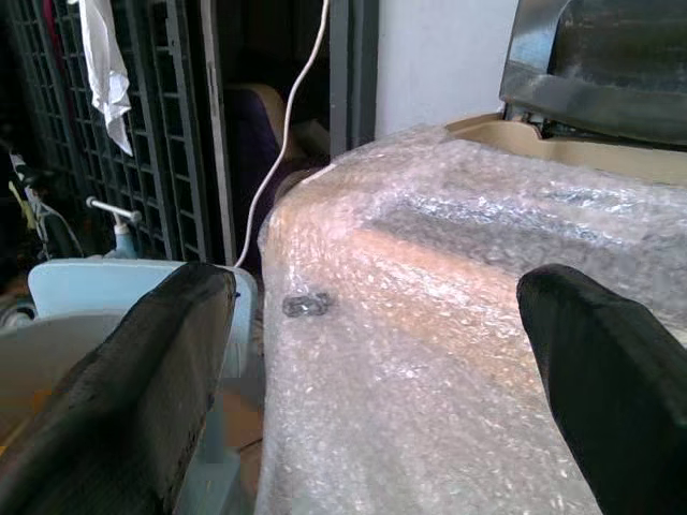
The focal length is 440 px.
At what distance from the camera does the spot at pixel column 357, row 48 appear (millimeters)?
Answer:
It's roughly 902 mm from the lens.
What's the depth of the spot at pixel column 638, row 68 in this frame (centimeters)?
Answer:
Looks like 47.1 cm.
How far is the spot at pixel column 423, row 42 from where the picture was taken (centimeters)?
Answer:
83.7 cm from the camera.
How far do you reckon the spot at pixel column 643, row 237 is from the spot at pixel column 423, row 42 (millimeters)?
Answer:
737 mm
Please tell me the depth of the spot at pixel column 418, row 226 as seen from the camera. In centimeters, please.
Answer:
27.3 cm.
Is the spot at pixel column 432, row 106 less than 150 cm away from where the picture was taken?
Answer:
yes
